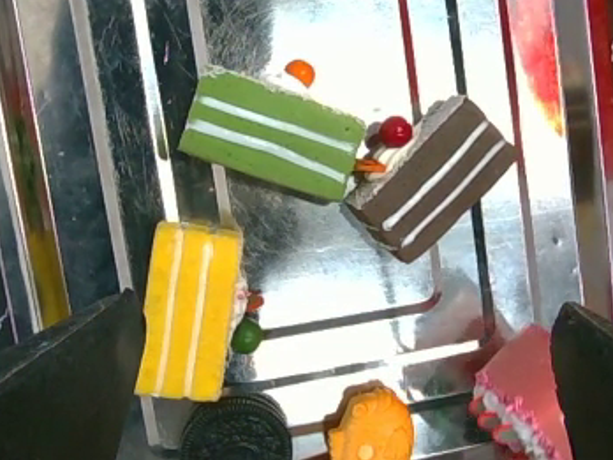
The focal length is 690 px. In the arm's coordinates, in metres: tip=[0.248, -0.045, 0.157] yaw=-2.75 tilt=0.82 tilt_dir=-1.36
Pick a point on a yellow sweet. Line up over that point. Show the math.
Yellow sweet: at (194, 263)
Spot straight below the gripper: (285, 248)
Gap right in the picture ≈ -0.035 m
Gap up in the picture ≈ -0.002 m
Picture right, in the arm's axes = (cos(yaw), sin(yaw)) = (cos(-2.75), sin(-2.75)) = (-0.924, -0.382)
Picture up, in the arm's axes = (-sin(yaw), cos(yaw)) = (0.382, -0.924)
Move = gap right × picture right + gap up × picture up = -0.035 × (-0.924, -0.382) + (-0.002) × (0.382, -0.924) = (0.032, 0.015) m
Goal = tip + move = (0.248, -0.045) + (0.032, 0.015) = (0.280, -0.030) m
Distance to move = √(0.032² + 0.015²) = 0.035 m
Lined up before moving (within 0.02 m)? 0.035 ≥ 0.02, so no
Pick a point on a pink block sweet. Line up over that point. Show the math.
Pink block sweet: at (515, 406)
Spot straight below the gripper: (285, 248)
Gap right in the picture ≈ 0.090 m
Gap up in the picture ≈ -0.062 m
Picture right, in the arm's axes = (cos(yaw), sin(yaw)) = (cos(-2.75), sin(-2.75)) = (-0.924, -0.382)
Picture up, in the arm's axes = (-sin(yaw), cos(yaw)) = (0.382, -0.924)
Move = gap right × picture right + gap up × picture up = 0.090 × (-0.924, -0.382) + (-0.062) × (0.382, -0.924) = (-0.107, 0.023) m
Goal = tip + move = (0.248, -0.045) + (-0.107, 0.023) = (0.141, -0.022) m
Distance to move = √((-0.107)² + 0.023²) = 0.109 m
Lined up before moving (within 0.02 m)? 0.109 ≥ 0.02, so no
